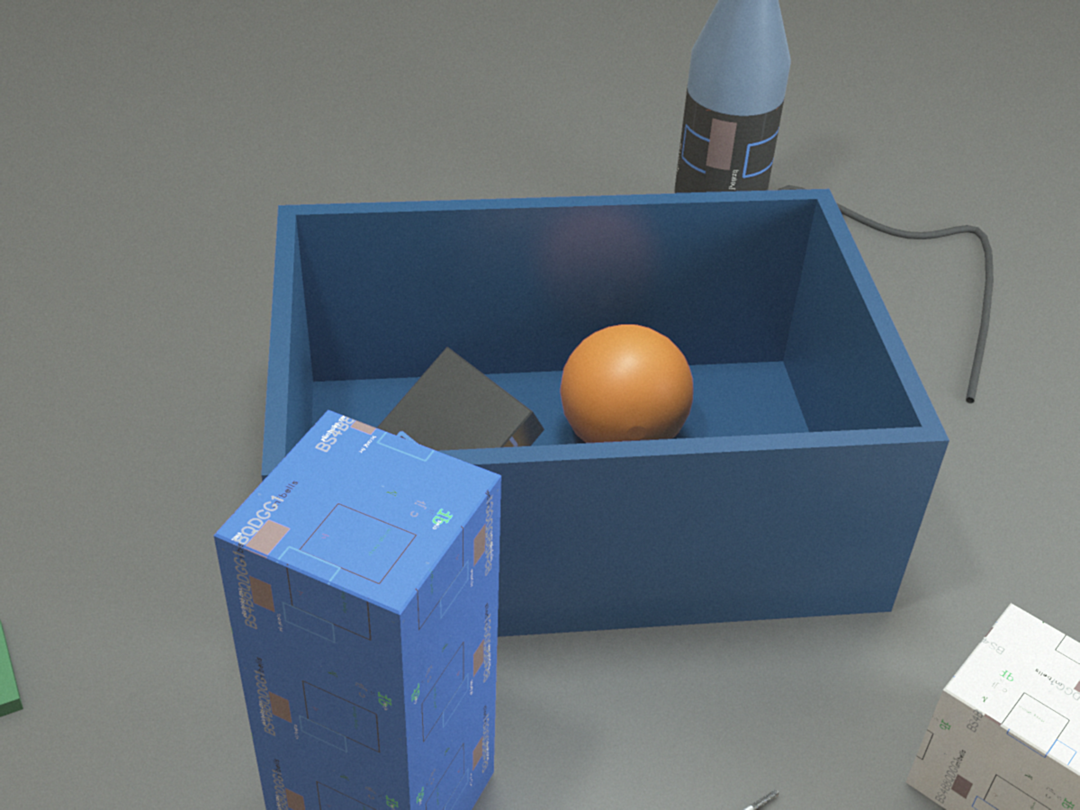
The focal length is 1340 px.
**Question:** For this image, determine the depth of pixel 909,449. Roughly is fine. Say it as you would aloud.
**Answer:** five hundred ninety-three millimetres

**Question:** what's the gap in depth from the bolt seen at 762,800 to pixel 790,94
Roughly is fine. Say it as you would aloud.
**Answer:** four hundred sixty-seven millimetres

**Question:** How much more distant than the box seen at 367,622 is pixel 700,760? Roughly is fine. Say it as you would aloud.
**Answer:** one hundred seventy-two millimetres

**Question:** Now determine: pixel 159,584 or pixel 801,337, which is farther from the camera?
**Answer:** pixel 801,337

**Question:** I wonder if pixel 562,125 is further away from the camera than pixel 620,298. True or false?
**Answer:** true

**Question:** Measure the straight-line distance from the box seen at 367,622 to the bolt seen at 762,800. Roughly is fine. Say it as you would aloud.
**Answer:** two hundred forty-one millimetres

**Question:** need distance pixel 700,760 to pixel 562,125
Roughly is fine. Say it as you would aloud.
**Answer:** five hundred fifty millimetres

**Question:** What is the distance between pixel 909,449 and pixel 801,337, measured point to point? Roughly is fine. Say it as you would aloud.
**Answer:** one hundred eighty-seven millimetres

